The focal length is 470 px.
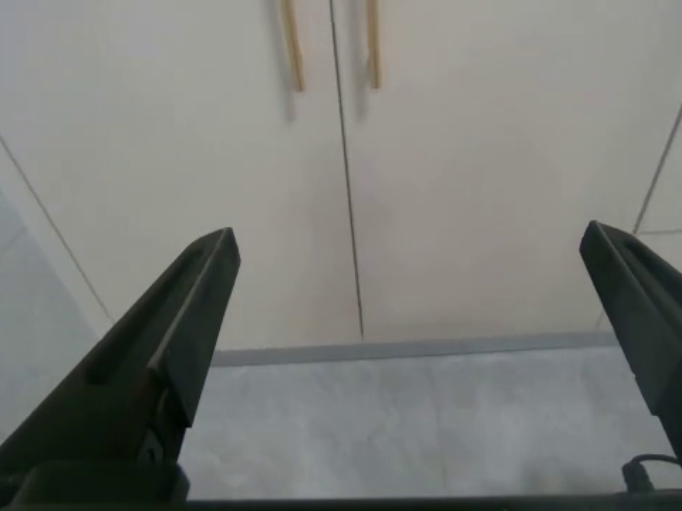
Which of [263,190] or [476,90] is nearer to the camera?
[476,90]

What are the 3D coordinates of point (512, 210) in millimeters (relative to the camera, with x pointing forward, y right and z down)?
(609, 231, -61)

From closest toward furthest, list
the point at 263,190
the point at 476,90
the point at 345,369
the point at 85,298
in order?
the point at 476,90 → the point at 263,190 → the point at 85,298 → the point at 345,369

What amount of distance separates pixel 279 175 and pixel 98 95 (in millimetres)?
205

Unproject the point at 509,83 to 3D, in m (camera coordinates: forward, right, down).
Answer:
(0.501, 0.187, -0.192)

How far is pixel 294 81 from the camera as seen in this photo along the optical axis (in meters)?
0.48

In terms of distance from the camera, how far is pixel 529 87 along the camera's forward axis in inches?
19.80

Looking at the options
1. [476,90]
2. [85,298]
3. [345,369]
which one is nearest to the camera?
[476,90]

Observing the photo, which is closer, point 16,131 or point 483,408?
point 16,131

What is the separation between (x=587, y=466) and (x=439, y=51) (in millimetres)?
627

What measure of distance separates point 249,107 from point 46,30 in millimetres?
199

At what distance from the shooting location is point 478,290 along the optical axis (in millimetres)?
703

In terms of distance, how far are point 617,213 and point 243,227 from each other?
1.677 feet

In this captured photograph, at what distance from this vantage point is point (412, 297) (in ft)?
2.33

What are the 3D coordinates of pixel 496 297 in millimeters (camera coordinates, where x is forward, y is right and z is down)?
(712, 245, 65)

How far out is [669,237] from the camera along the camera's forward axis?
2.087 ft

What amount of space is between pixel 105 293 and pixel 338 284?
336mm

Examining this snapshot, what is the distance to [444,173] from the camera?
1.886 feet

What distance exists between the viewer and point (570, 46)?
1.558 ft

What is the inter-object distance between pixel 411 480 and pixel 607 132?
555 mm

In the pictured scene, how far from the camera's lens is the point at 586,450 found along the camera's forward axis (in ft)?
2.25

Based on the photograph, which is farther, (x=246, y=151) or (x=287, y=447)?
(x=287, y=447)

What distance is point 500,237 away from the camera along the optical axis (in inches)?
25.14
